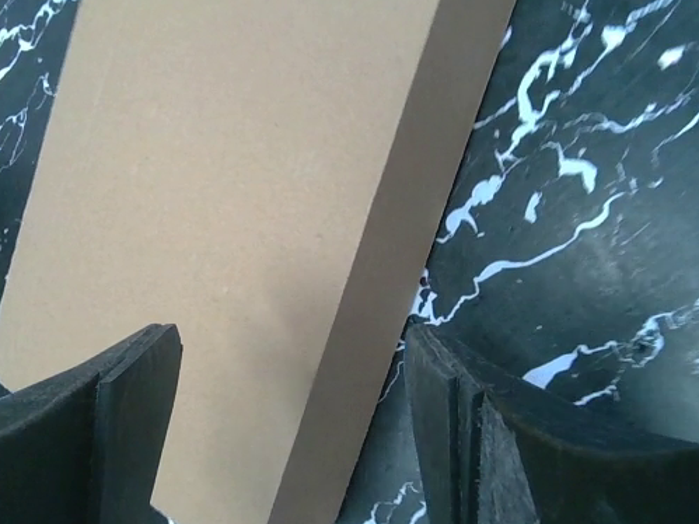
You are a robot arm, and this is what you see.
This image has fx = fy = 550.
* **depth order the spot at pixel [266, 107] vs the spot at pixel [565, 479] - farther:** the spot at pixel [266, 107]
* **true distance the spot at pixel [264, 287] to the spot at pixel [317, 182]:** 4cm
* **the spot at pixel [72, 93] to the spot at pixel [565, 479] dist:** 26cm
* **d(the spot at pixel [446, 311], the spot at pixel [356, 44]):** 11cm
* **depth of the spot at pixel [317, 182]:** 19cm
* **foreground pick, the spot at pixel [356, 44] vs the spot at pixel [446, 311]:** the spot at pixel [356, 44]
